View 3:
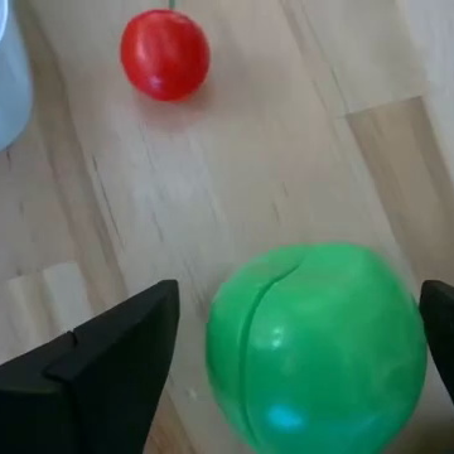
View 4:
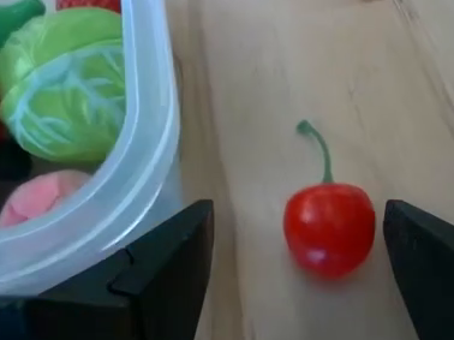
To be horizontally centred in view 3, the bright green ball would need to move left.
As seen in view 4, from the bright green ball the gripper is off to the right.
